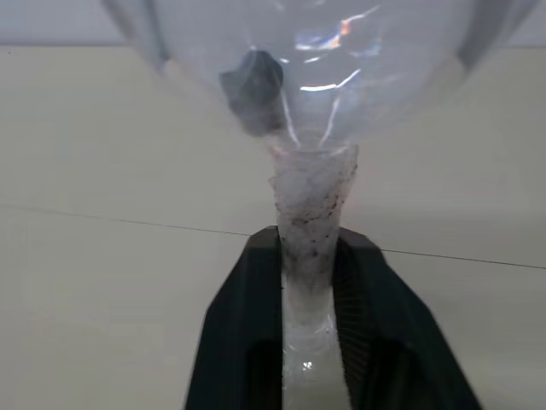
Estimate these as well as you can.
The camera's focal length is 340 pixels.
What's the depth to pixel (x=368, y=285)? Answer: 67 millimeters
How long would a straight line from pixel (x=438, y=32) to pixel (x=82, y=219) be? Answer: 219 millimeters
Checking: how far is pixel (x=188, y=235) from my camera right now? Answer: 176 millimeters
Tell me which of pixel (x=294, y=267) and pixel (x=169, y=237) is more distant from the lens. Answer: pixel (x=169, y=237)
depth of pixel (x=438, y=32) Answer: 170 millimeters
How far does the camera sit from pixel (x=107, y=229)? Answer: 186 millimeters
What's the depth to pixel (x=82, y=219)? Answer: 193 millimeters
